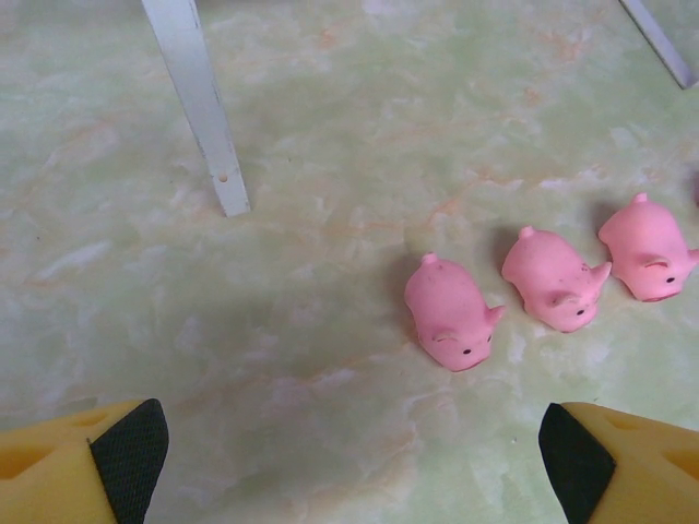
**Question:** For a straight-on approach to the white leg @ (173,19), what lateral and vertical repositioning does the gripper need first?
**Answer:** You'd go 4.5 cm to the left and 7.4 cm up.

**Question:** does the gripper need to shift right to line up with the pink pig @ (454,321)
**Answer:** yes

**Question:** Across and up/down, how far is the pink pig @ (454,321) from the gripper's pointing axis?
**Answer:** To line the gripper up with the pink pig @ (454,321) in its own frame, it should move 3.9 cm to the right and 3.0 cm down.

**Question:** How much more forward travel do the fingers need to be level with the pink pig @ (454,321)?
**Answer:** Roughly 6.8 cm.

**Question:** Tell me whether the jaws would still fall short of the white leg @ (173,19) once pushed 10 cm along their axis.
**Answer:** no

